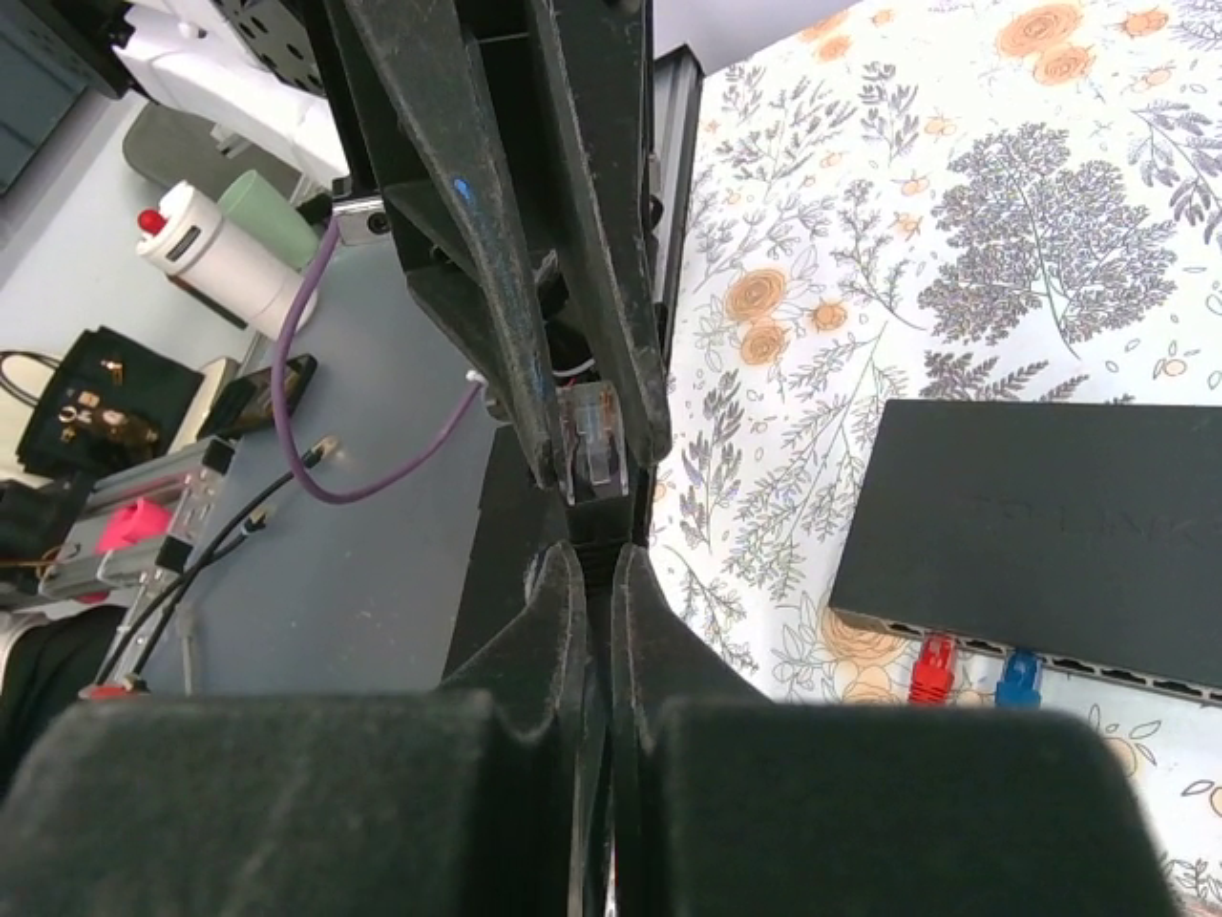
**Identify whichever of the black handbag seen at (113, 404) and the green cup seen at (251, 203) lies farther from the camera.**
The black handbag

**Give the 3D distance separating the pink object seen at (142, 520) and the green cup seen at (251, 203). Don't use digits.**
Thirty-seven centimetres

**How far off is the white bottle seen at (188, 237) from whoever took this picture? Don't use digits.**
Seventy-two centimetres

